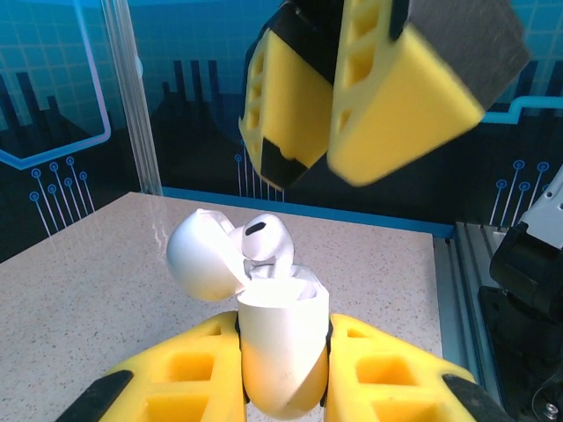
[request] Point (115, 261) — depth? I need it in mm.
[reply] 583
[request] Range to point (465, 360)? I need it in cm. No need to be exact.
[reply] 39
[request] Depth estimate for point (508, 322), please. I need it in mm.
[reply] 385
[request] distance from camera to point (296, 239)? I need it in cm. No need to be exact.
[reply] 63
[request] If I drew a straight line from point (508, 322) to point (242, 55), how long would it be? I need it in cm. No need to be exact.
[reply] 63
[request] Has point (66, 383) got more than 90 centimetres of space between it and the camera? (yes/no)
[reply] no
